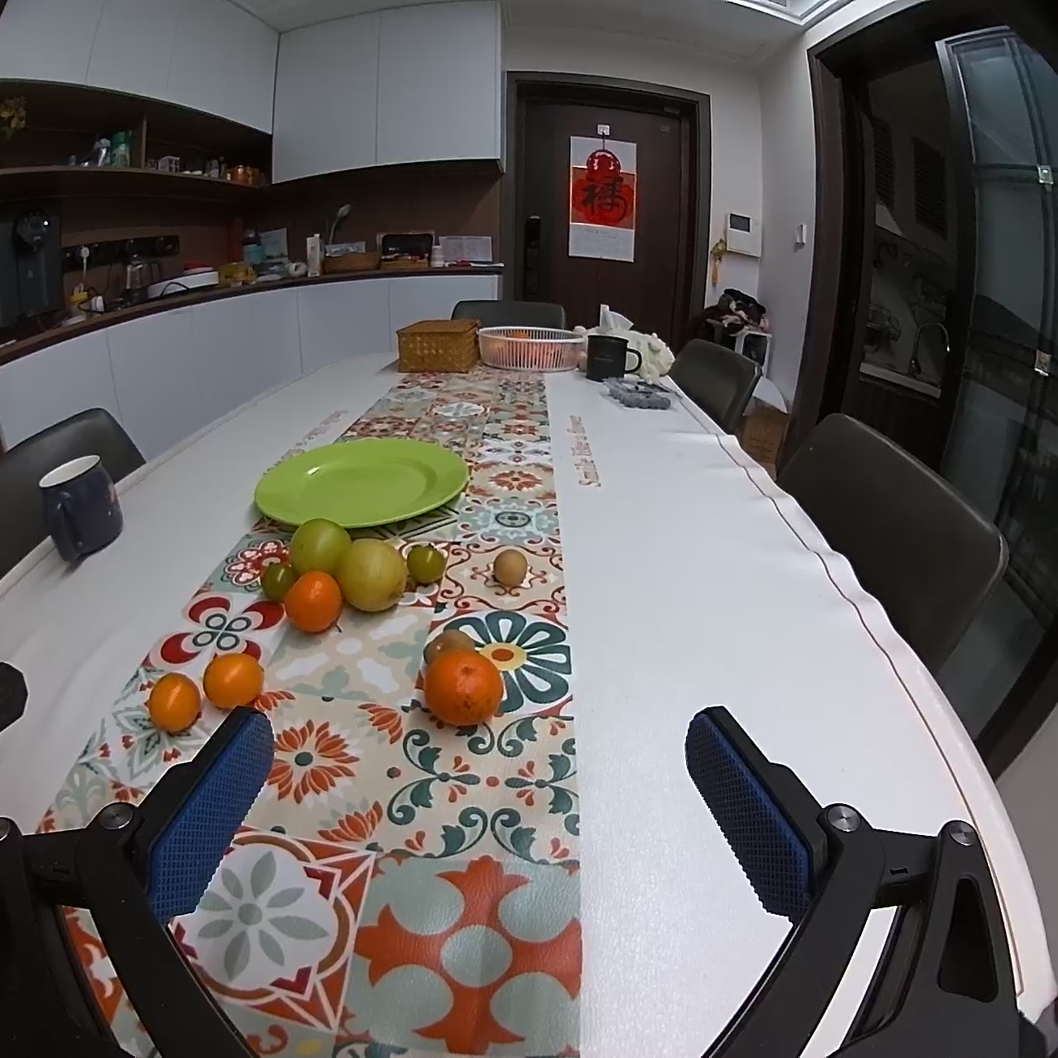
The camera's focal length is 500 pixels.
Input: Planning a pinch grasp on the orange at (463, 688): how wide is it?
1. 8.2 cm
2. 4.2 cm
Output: 2
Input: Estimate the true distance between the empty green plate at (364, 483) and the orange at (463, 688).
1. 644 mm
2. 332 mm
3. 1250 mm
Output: 2
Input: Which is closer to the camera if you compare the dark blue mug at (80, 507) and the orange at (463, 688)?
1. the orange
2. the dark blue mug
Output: 1
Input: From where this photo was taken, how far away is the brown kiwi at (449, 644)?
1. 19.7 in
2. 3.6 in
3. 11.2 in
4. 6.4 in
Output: 3
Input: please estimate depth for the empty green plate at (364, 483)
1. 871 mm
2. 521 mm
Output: 2
